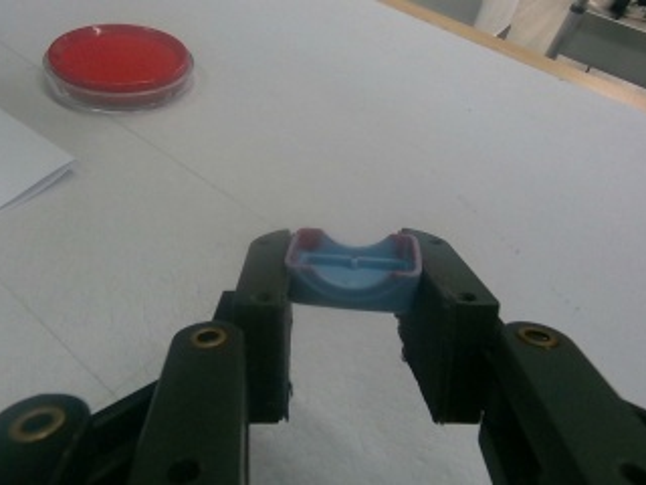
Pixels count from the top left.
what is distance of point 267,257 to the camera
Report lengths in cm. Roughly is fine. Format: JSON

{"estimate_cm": 9}

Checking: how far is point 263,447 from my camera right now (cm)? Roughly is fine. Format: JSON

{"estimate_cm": 13}

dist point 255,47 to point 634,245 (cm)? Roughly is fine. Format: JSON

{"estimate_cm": 26}

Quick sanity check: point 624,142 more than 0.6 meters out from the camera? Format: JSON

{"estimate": false}

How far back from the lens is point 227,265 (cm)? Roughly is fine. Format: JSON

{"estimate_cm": 17}

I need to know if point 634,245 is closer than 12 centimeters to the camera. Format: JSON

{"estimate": false}

